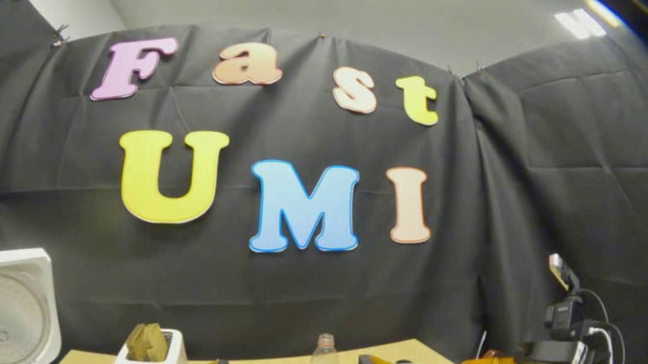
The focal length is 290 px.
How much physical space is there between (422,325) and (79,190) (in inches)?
54.44

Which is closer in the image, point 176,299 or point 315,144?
point 176,299

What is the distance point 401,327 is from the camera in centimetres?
93.3

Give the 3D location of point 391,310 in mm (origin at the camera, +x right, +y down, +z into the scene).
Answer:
(266, 524, 933)

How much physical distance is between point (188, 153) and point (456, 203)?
3.354ft

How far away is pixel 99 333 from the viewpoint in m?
0.567

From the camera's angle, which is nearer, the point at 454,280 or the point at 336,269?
the point at 336,269

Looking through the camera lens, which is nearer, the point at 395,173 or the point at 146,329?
the point at 146,329

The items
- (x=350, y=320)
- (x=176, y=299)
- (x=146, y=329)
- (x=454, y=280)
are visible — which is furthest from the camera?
(x=454, y=280)

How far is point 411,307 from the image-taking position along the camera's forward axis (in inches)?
37.90

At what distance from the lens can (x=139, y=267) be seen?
0.684 meters

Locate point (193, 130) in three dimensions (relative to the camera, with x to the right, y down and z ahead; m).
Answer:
(-0.408, -0.207, 0.841)

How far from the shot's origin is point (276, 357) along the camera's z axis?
0.765 metres

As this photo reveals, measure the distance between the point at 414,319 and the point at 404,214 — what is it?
477 mm

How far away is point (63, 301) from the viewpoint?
540mm

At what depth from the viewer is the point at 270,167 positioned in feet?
2.935

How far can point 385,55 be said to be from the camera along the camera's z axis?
3.921 ft

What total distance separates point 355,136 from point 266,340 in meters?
0.867

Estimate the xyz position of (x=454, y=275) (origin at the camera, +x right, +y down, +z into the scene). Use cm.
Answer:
(54.5, 40.1, 101.8)

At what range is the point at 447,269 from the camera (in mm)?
1024

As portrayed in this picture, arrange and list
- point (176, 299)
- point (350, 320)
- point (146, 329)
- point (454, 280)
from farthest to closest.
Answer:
point (454, 280)
point (350, 320)
point (176, 299)
point (146, 329)

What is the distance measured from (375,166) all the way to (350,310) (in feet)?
1.931

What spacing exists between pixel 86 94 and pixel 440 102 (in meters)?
1.453
